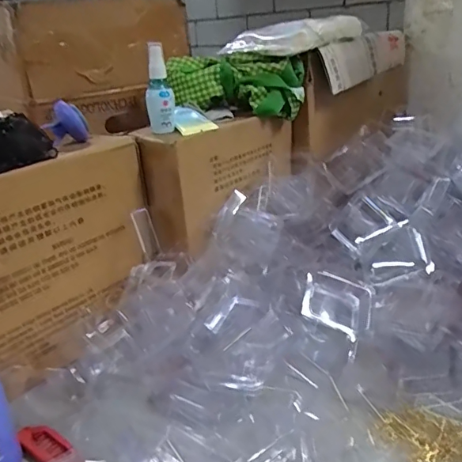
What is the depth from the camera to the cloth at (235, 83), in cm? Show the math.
Edge pixels: (167, 80), (304, 88)
Physical size across the line of sight ≈ 21.8 cm
Size in pixels = √((304 − 167)² + (88 − 80)²) = 137 px
Focal length ≈ 480 px
Distance from the camera = focal length × physical size / size in pixels = 480 × 21.8 / 137 = 76.4 cm
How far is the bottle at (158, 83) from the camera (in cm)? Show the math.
Edge pixels: (159, 42), (159, 134)
Physical size across the line of sight ≈ 12.8 cm
Size in pixels = 134 − 42 = 92 px
Distance from the camera = focal length × physical size / size in pixels = 480 × 12.8 / 92 = 66.8 cm
